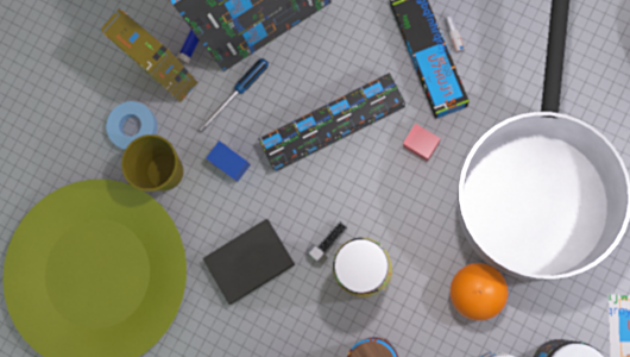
Taking 2 m as the threshold, is the box near (249, 261) beyond it from the camera? Answer in JSON.
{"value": false}
distance from the spot at (445, 52) to the box near (249, 261) (meters)? Answer in JSON.
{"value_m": 0.38}
Does the gap between the lens and the spot at (367, 138) exceed 0.57 m? Answer in JSON.
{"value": true}
Tell me the distance from the viewpoint to the spot at (474, 51). [meters] Answer in JSON.
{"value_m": 1.28}
